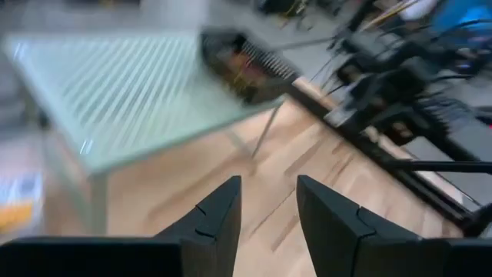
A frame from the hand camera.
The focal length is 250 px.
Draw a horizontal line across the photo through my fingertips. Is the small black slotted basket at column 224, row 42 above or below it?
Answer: Above
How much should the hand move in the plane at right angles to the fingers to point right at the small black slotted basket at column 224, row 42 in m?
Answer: Left: 0.053 metres and up: 0.068 metres
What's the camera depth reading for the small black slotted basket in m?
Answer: 0.435 metres
